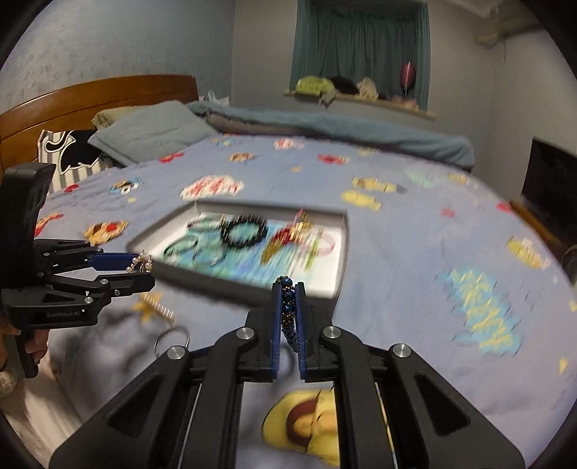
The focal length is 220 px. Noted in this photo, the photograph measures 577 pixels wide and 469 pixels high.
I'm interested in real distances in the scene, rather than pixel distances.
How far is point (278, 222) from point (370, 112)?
2.139m

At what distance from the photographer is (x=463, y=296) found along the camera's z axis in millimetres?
218

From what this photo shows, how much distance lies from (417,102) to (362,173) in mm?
1977

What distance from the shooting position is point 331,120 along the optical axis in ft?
3.614

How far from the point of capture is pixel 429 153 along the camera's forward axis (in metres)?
0.931

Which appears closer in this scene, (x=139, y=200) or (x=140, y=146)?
(x=139, y=200)

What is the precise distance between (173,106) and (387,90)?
95.47 inches

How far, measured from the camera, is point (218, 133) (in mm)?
1209

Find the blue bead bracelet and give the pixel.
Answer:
(287, 310)

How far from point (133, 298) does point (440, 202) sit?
0.680 m

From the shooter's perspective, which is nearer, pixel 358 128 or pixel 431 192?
pixel 431 192

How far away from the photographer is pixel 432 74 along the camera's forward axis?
1.399m

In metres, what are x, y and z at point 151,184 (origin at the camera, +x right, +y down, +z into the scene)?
(-0.395, -0.154, 0.554)

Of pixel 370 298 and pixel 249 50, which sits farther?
pixel 249 50

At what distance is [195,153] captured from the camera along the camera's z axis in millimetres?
827

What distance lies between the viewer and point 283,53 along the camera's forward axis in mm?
1759

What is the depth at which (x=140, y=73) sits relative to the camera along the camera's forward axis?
0.991m

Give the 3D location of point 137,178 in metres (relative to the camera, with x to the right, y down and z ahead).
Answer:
(-0.486, -0.190, 0.593)
